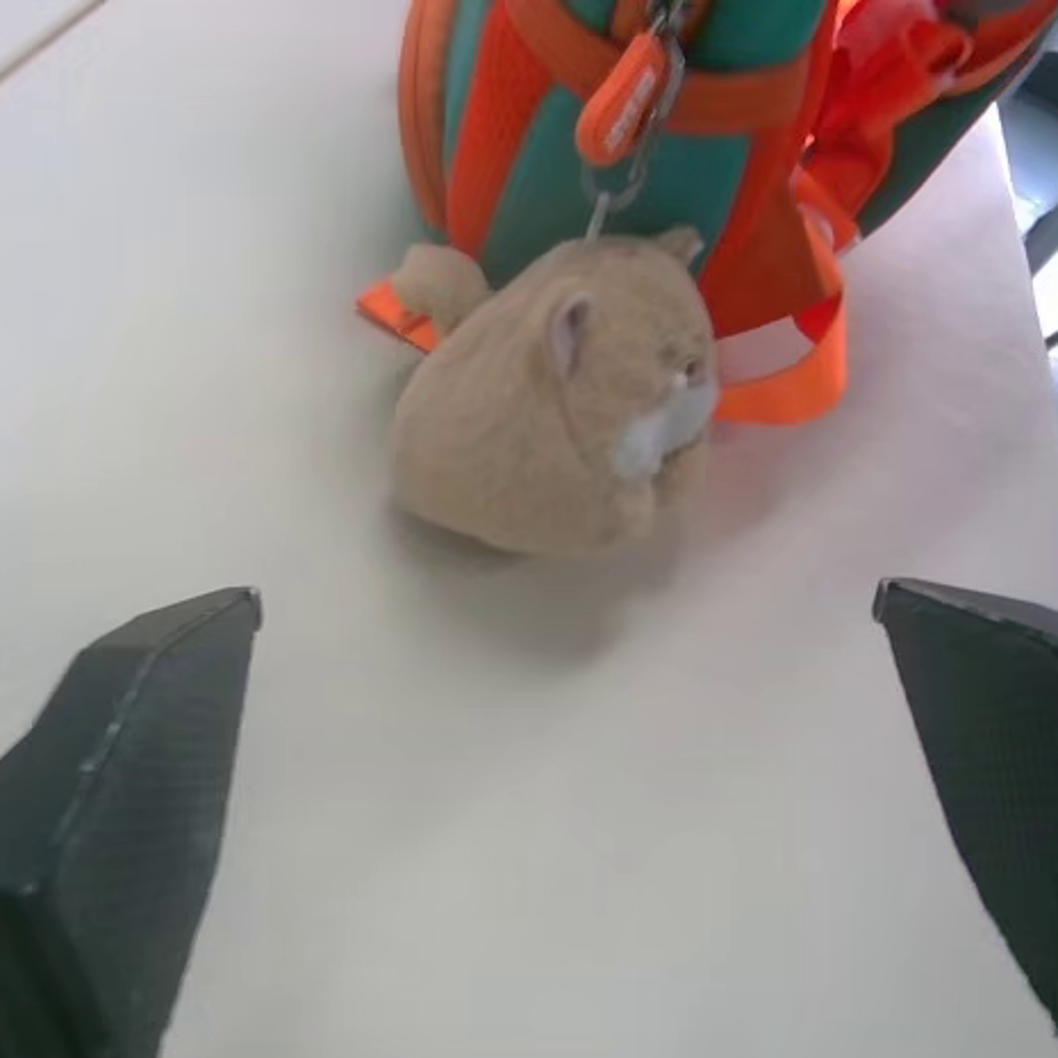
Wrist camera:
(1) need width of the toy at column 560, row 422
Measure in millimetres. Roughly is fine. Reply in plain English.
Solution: Width-wise, the toy at column 560, row 422 comes in at 69 millimetres.
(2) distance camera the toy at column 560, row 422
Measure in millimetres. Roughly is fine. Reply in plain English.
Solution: The toy at column 560, row 422 sits 180 millimetres from the camera.
